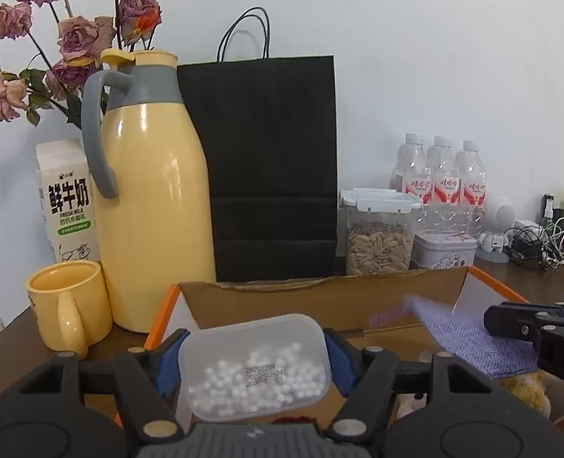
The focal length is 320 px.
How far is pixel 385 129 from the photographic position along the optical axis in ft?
1.806

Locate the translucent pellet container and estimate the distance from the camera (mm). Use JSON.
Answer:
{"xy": [254, 373], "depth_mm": 116}

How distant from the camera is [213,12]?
0.477m

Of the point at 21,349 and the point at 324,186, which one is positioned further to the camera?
the point at 324,186

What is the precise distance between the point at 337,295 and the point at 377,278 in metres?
0.045

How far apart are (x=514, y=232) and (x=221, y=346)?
0.694 m

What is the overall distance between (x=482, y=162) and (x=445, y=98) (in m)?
0.153

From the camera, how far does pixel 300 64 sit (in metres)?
0.408

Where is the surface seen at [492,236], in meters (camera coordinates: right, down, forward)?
(0.433, 0.007, 0.564)

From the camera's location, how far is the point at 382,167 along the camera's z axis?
0.568 metres

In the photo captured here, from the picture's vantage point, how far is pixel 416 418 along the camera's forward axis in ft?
0.190

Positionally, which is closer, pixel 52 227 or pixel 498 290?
pixel 498 290

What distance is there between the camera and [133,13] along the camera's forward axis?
0.996 ft

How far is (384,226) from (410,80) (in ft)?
0.984

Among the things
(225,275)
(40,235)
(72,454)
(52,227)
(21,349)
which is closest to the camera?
(72,454)

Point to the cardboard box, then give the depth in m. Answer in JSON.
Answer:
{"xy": [324, 299], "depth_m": 0.320}

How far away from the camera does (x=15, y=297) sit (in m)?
0.584

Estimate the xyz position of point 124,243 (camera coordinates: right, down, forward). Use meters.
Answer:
(-0.162, 0.013, 0.307)

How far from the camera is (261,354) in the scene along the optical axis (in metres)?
0.119
